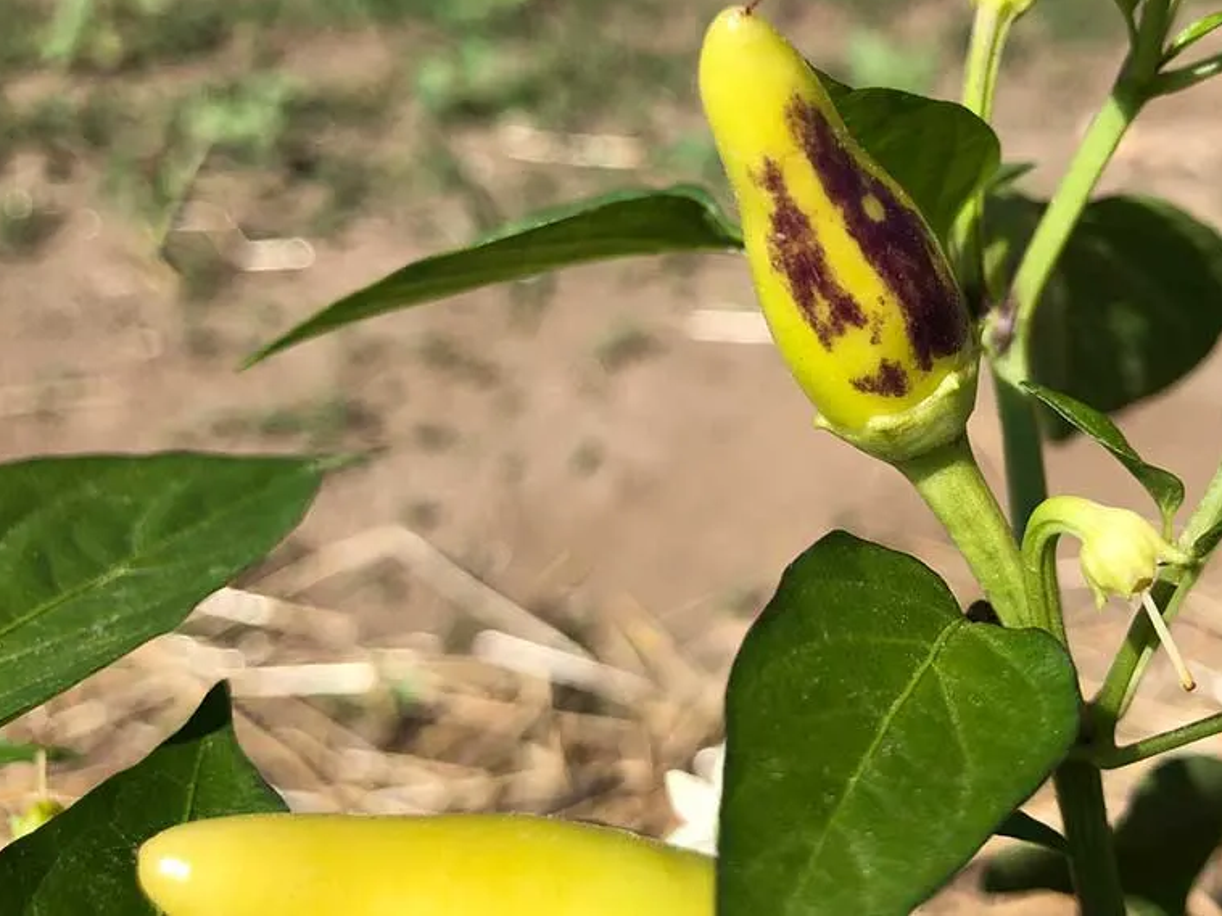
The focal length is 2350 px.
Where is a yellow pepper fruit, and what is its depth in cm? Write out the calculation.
Location: (836, 250)
Edge pixels: (723, 13), (929, 451)
Size in pixels = √((929 - 723)² + (451 - 13)²) = 484 px
True size ≈ 5.0 cm
Depth = focal length · true size / size in pixels = 2350 · 5.0 / 484 = 24.3 cm
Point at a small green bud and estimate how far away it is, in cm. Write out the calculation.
Location: (1106, 544)
Edge pixels: (1036, 509), (1184, 562)
Size in pixels = √((1184 - 1036)² + (562 - 509)²) = 157 px
True size ≈ 1.6 cm
Depth = focal length · true size / size in pixels = 2350 · 1.6 / 157 = 23.9 cm
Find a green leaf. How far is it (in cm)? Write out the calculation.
Location: (538, 253)
Edge pixels: (247, 361), (715, 203)
Size in pixels = √((715 - 247)² + (361 - 203)²) = 494 px
True size ≈ 5.7 cm
Depth = focal length · true size / size in pixels = 2350 · 5.7 / 494 = 27.1 cm
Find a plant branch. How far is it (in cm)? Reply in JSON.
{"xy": [1187, 575], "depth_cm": 25.9}
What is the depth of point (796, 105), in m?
0.239
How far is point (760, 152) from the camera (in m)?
0.241
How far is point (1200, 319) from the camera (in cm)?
35.3
